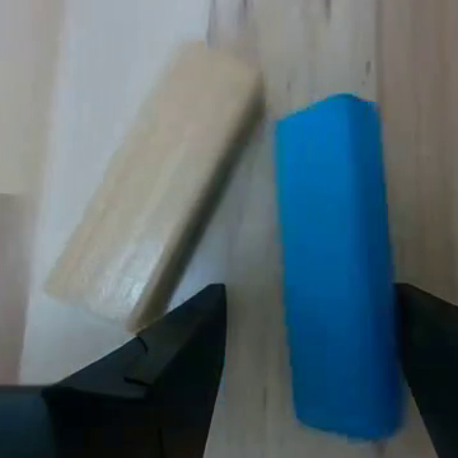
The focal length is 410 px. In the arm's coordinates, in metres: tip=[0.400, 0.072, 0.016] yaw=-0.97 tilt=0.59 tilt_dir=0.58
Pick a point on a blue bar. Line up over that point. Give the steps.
Blue bar: pixel (333, 260)
Where the gripper would land: (307, 304)
Gap right in the image ~ 0.005 m
Gap up in the image ~ 0.009 m
Image right, in the arm's axes = (cos(yaw), sin(yaw)) = (cos(-0.97), sin(-0.97)) = (0.565, -0.825)
Image up, in the arm's axes = (-sin(yaw), cos(yaw)) = (0.825, 0.565)
Move = gap right * image right + gap up * image up = 0.005 * (0.565, -0.825) + 0.009 * (0.825, 0.565) = (0.010, 0.001) m
Target = tip + move = (0.400, 0.072) + (0.010, 0.001) = (0.410, 0.073) m
Length of the move = sqrt(0.010**2 + 0.001**2) = 0.010 m
Lined up already (within 0.02 m)? 0.010 < 0.02, so yes
